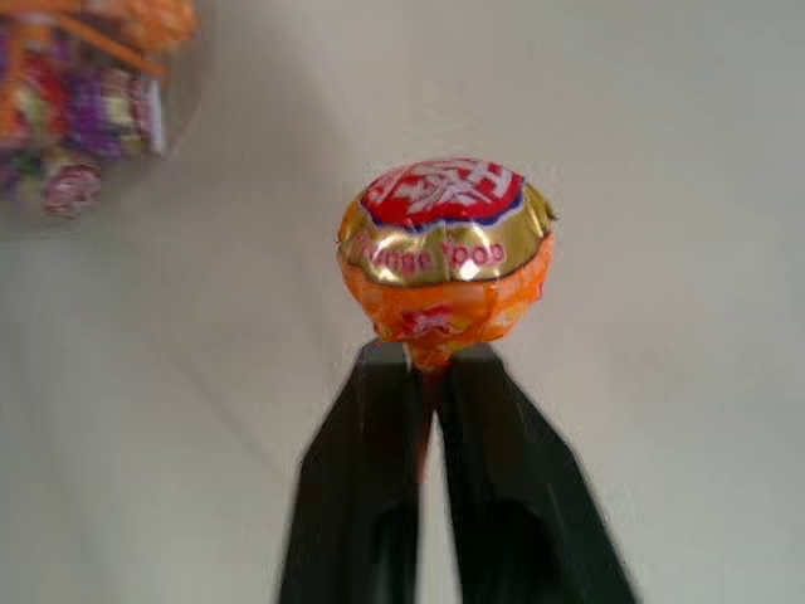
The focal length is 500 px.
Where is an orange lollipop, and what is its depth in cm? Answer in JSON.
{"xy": [445, 242], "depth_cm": 7.3}
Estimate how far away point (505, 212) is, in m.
0.076
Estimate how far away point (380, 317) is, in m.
0.079
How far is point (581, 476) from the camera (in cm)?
6.5
